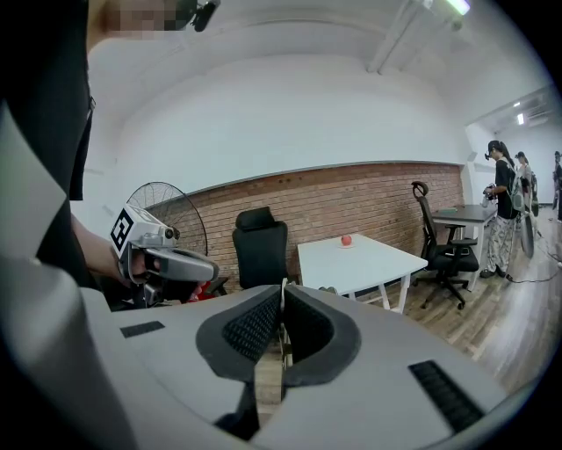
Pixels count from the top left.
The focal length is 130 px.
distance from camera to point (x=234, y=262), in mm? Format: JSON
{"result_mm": 1338}

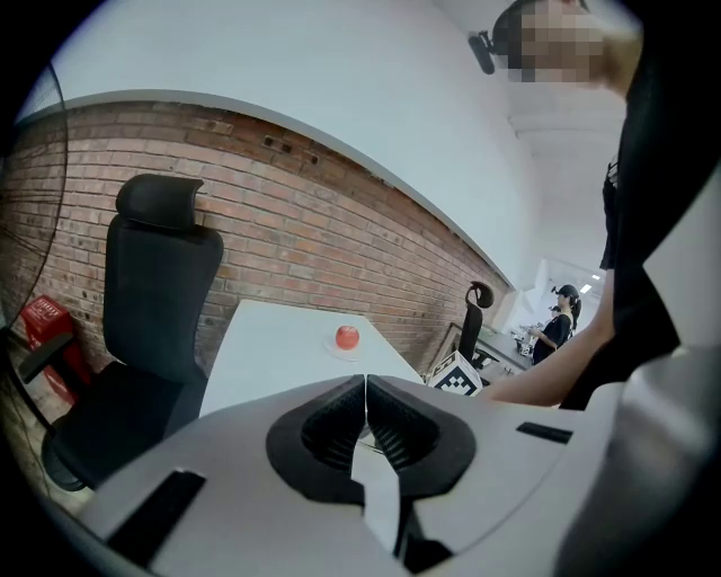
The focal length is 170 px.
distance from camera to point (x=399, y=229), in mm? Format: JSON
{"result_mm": 894}

